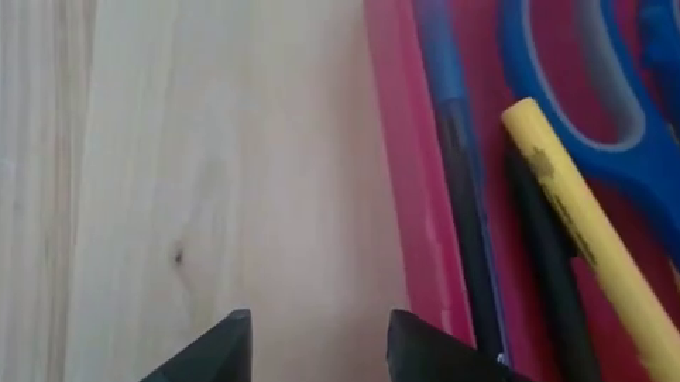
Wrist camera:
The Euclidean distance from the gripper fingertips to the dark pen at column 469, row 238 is 0.042 m.
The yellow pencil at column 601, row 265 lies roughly 0.069 m from the fingertips.
